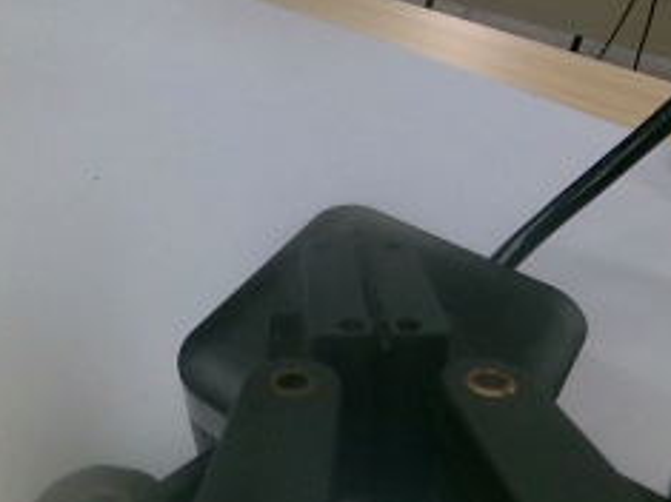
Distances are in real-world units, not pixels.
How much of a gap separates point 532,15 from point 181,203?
131.0cm

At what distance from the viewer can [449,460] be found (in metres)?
0.071

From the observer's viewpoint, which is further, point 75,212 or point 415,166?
point 415,166

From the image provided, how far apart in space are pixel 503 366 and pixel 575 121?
0.227m

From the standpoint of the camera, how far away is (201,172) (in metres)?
0.239

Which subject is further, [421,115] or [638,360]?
[421,115]

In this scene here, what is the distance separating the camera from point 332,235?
0.111 meters

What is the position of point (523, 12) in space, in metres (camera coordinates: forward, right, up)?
(1.352, 0.402, 0.512)

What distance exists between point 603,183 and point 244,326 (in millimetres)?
118

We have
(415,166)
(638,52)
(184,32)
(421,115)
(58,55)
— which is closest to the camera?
(415,166)

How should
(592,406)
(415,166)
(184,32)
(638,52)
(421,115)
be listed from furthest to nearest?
(638,52) > (184,32) > (421,115) > (415,166) > (592,406)

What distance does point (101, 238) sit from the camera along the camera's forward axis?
8.27 inches

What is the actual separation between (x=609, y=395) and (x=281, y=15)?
0.863 feet

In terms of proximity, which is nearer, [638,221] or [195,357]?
[195,357]

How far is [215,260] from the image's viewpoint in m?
0.203

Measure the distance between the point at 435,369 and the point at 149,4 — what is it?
0.342 metres

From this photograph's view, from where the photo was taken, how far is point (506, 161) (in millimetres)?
249

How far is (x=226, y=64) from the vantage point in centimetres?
30.3

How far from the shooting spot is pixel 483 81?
0.972 feet

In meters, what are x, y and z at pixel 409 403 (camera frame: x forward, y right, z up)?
(0.078, 0.009, -0.019)

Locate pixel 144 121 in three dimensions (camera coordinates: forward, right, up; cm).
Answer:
(26.5, -8.3, 5.7)

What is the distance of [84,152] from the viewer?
24.6 cm

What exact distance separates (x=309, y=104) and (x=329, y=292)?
0.201 meters
